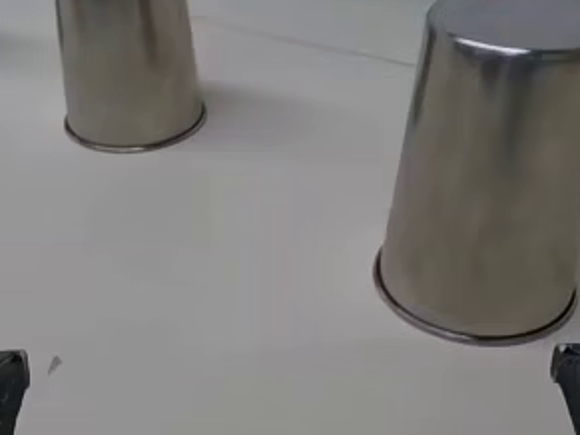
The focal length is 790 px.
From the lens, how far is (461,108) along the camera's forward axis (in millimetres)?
204

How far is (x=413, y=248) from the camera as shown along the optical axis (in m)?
0.230

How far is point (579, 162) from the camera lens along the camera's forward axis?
21.4cm

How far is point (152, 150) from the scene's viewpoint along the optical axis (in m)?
0.318

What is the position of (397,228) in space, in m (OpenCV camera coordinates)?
(0.031, 0.003, 0.235)

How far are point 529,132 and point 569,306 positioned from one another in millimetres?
66

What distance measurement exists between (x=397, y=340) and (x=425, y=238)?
31mm

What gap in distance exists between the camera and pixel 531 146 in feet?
0.673

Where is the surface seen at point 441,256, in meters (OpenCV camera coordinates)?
(0.041, 0.011, 0.225)

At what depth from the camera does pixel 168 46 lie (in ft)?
1.003

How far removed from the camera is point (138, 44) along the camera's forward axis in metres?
0.298

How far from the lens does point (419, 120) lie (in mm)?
217

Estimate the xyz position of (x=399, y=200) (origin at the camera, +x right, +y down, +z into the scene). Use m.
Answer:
(0.031, -0.005, 0.232)

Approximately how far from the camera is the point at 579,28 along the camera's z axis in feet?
0.675
